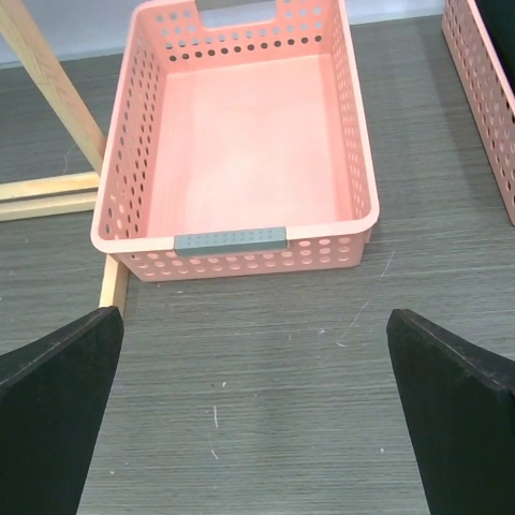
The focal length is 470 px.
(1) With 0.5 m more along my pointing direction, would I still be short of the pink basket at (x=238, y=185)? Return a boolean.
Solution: false
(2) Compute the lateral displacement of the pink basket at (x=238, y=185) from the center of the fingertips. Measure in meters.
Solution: It comes to 0.017 m left.
